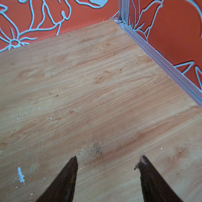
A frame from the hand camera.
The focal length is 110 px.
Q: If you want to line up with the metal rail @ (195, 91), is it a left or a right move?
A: right
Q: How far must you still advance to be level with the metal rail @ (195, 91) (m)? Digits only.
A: 0.232
